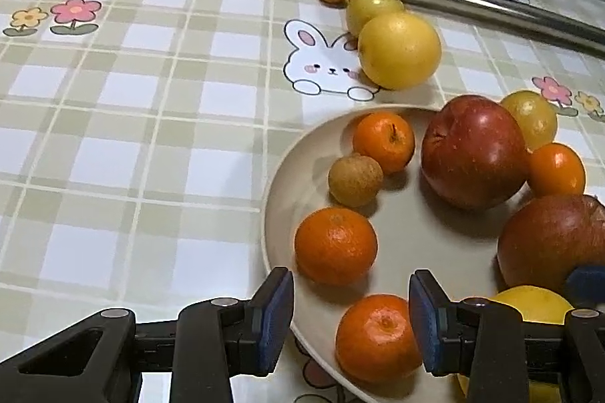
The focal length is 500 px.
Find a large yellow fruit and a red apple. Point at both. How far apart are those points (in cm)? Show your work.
Large yellow fruit: at (400, 49), depth ≈ 32.7 cm
Red apple: at (475, 157), depth ≈ 25.1 cm
Offset across the image ≈ 7.9 cm
Depth offset = 32.7 - 25.1 = 7.6 cm
Straight-line distance = √(offset across the image² + depth offset²) = √(7.9² + 7.6²) = 11.0 cm
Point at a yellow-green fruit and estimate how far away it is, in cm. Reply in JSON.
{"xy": [366, 4], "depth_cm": 36.8}
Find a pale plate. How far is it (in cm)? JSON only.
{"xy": [419, 229], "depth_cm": 26.9}
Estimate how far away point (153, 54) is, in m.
0.324
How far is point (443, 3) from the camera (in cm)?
46.1
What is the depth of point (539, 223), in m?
0.226
